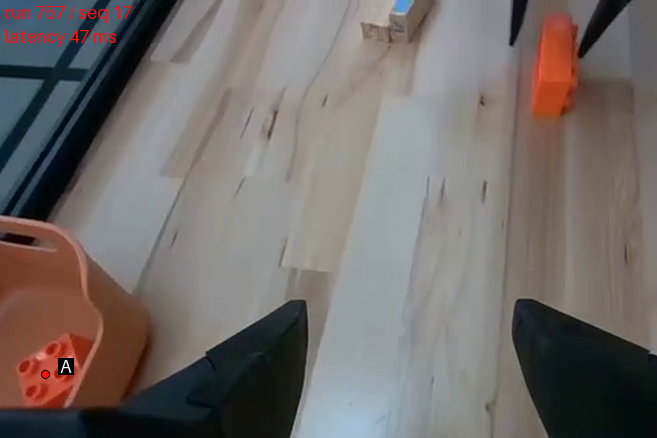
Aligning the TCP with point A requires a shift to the left.
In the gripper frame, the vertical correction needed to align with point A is 9 centimetres down.
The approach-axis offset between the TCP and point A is 10 centimetres.
